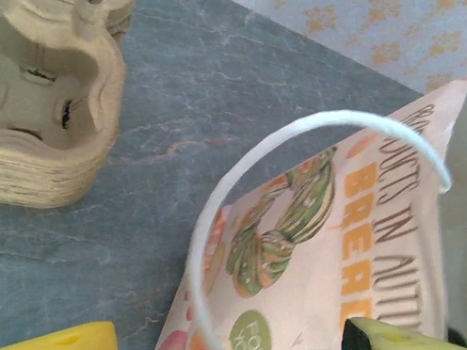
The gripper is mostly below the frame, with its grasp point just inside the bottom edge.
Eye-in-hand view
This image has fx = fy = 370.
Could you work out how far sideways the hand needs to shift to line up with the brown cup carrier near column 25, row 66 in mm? left: 139 mm
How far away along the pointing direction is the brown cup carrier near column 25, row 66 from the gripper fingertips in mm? 194 mm
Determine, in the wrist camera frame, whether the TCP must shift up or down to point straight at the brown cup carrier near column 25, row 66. up
